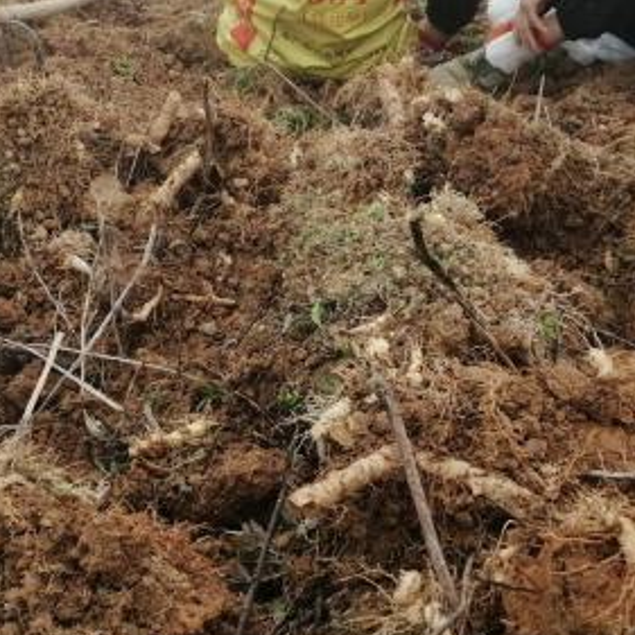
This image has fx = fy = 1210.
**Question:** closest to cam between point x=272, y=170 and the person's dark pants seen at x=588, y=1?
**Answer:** point x=272, y=170

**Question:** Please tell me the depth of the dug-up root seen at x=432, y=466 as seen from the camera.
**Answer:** 1.54 m

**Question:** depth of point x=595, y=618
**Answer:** 1.38 m

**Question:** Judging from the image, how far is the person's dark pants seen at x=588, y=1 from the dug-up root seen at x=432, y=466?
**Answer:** 1.52 m

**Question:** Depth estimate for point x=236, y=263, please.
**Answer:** 2.12 m

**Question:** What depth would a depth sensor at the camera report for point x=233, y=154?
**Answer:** 2.29 m

